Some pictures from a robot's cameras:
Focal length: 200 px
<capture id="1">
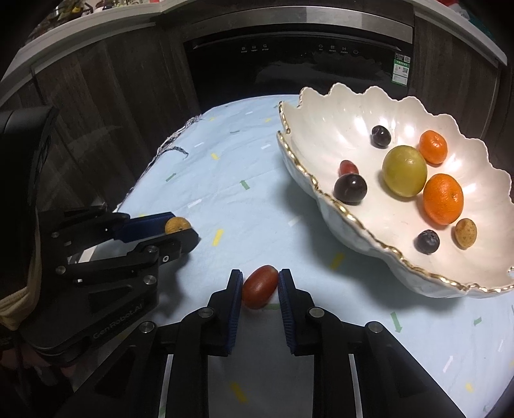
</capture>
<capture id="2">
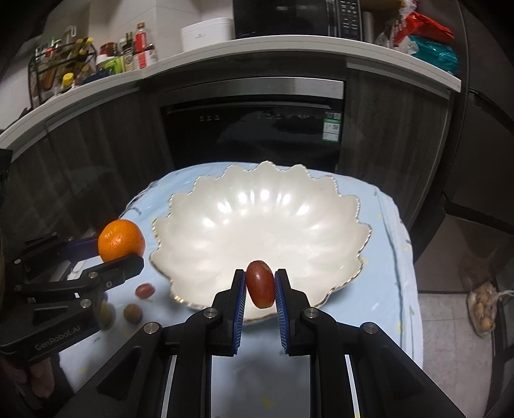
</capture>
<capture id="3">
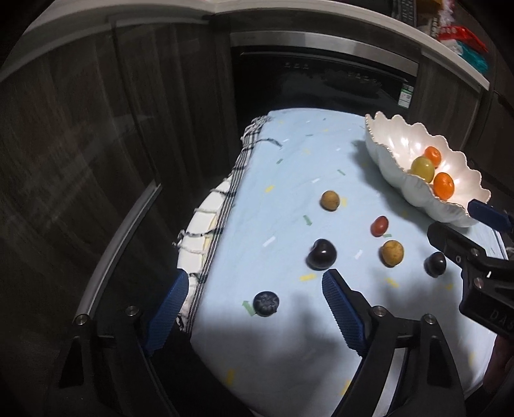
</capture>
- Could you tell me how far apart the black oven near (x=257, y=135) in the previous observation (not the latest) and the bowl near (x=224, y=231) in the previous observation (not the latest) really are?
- Somewhere around 353 mm.
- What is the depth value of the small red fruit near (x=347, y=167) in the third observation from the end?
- The depth is 167 mm.
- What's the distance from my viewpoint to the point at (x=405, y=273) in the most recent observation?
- Its depth is about 163 mm.
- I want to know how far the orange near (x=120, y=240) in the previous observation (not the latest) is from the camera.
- 123 mm, roughly.
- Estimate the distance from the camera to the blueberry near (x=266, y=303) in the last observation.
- Its depth is about 149 mm.
